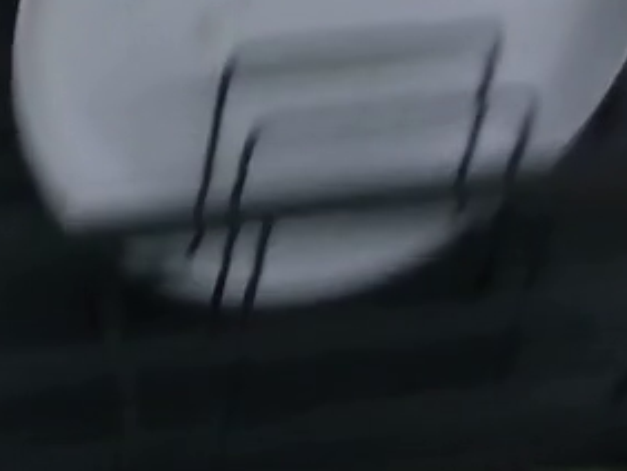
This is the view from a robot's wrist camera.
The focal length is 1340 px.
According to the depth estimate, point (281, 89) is 17.9 inches from the camera.
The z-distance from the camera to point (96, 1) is 16.4 inches.
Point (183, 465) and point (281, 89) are 5.1 inches apart.
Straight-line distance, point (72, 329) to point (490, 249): 6.7 inches.
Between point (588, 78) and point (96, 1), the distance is 6.6 inches.
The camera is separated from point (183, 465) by 16.3 inches.
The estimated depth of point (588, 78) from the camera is 18.4 inches.
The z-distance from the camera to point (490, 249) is 21.1 inches.
